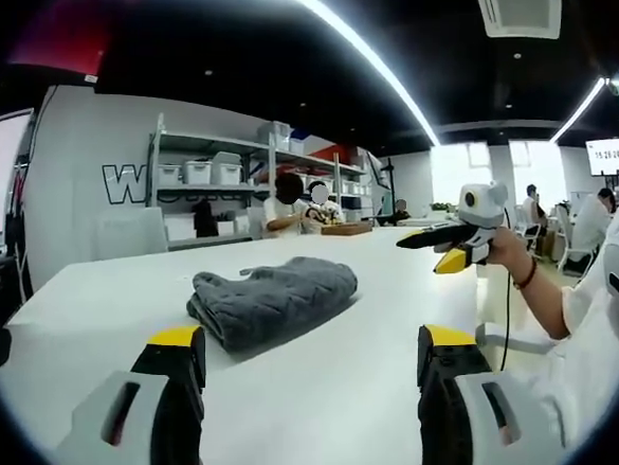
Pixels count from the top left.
Tell me the distance from the camera to the spot at pixel 430,131. In m, please. -> 3.77
If I'm looking through this camera, how far away is the spot at pixel 265,397? In m, please. -> 0.15
Tell me how far into the scene the spot at pixel 437,285 sits, measured from the camera. In m, please. -> 0.40
What's the camera depth reading for the spot at pixel 341,70? In m, please. -> 2.33
If you measured straight from the spot at pixel 341,70 to the spot at pixel 430,131 with a ruler, what would you get? In m, please. -> 2.52
